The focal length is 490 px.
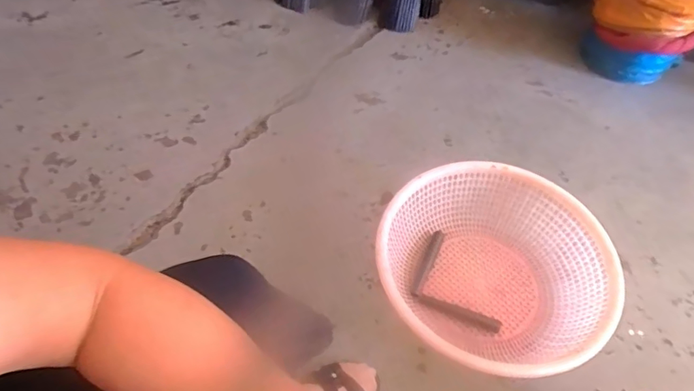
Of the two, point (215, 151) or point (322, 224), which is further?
point (215, 151)

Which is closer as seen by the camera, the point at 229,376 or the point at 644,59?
the point at 229,376

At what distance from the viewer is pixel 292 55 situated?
133.7 cm

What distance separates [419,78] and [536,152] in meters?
0.370

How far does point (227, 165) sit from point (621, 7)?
100.9cm

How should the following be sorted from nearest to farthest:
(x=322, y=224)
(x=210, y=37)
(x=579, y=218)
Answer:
(x=579, y=218), (x=322, y=224), (x=210, y=37)

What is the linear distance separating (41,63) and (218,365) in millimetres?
1304

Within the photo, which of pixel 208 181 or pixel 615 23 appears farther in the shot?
pixel 615 23

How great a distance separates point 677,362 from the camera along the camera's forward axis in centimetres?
85.0

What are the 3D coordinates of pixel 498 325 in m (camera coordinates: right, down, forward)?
(0.277, 0.237, 0.896)

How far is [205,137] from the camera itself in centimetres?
115.0

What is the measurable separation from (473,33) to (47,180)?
3.735ft

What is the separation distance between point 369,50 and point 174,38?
1.791 feet

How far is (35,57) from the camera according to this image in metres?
1.308

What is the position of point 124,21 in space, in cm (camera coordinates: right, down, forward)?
(-63.0, -49.3, 138.6)

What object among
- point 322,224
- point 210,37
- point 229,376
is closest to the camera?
point 229,376

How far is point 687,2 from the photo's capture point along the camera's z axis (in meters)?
1.101

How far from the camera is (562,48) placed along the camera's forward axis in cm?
133.7

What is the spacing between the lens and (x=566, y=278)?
3.026 feet

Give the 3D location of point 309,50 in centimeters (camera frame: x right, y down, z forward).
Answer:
(-10.5, -40.7, 136.9)

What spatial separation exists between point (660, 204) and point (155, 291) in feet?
3.647

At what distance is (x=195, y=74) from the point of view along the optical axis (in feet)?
4.221

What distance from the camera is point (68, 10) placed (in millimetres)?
1429
